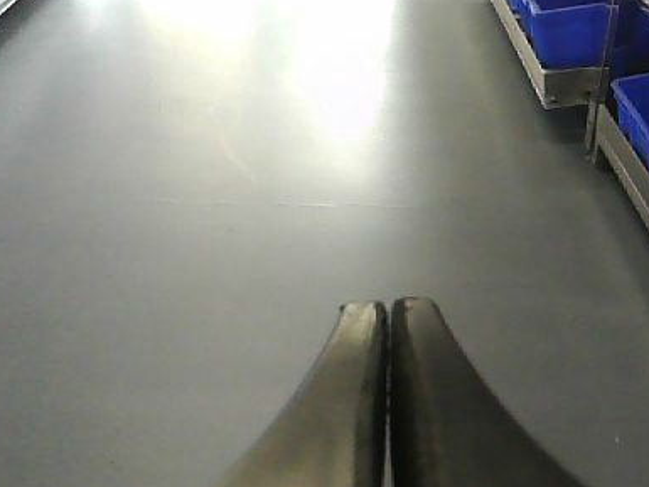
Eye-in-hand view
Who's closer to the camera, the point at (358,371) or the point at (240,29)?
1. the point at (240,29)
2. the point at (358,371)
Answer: 2.
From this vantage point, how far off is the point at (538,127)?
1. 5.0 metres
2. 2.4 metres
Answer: 2.
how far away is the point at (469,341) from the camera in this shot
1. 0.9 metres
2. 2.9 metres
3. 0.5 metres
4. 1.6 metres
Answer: 4.
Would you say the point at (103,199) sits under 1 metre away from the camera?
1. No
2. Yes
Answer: 1.
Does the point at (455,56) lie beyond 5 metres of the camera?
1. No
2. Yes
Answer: 1.
